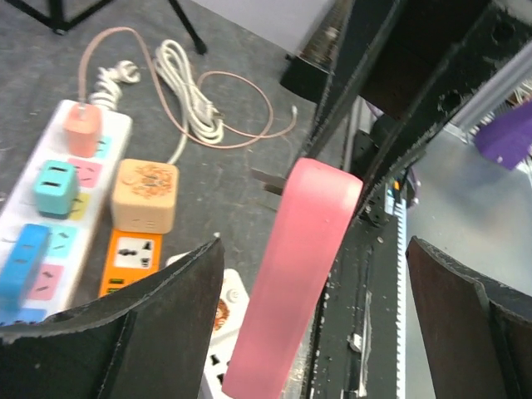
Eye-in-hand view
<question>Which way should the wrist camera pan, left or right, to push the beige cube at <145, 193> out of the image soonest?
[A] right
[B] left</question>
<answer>A</answer>
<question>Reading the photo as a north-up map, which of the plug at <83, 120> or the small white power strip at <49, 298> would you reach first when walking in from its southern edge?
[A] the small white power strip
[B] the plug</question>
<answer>A</answer>
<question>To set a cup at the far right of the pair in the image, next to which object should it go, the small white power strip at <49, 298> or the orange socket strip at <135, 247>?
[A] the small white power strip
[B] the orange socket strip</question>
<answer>B</answer>
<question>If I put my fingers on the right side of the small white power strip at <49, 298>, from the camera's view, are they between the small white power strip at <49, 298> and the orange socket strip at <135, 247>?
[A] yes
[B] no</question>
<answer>A</answer>
